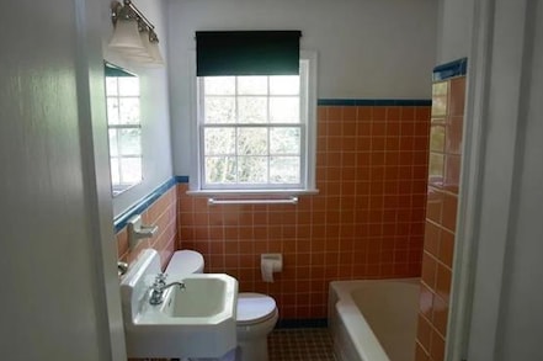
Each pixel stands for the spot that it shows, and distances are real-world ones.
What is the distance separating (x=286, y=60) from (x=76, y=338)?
2.22 m

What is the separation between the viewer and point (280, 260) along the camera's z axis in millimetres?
2639

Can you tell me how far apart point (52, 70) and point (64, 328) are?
0.45 metres

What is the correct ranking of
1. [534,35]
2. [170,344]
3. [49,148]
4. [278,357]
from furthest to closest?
[278,357] → [170,344] → [534,35] → [49,148]

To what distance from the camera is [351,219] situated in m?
2.73

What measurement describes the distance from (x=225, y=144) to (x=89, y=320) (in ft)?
6.63

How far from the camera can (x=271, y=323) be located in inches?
84.3

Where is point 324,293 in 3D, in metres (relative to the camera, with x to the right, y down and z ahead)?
(0.42, 0.90, 2.77)

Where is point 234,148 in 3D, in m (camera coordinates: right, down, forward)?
(-0.29, -0.24, 2.66)

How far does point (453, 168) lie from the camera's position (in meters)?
0.95

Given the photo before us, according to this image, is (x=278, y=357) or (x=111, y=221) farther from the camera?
(x=278, y=357)

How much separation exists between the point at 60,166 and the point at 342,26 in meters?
2.38

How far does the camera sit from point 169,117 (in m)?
2.49

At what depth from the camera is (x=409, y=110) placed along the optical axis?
2.64 m

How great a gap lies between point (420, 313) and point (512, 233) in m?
0.54

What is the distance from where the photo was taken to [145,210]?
1.81m

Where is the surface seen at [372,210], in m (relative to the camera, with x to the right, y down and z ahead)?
(0.78, 0.23, 2.73)

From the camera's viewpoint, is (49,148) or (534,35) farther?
(534,35)

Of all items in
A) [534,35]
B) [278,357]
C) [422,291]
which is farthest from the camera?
[278,357]

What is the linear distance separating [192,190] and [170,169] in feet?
0.78

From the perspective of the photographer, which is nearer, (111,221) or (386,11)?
(111,221)

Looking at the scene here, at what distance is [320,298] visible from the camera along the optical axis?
109 inches

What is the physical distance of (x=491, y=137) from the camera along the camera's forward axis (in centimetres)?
79
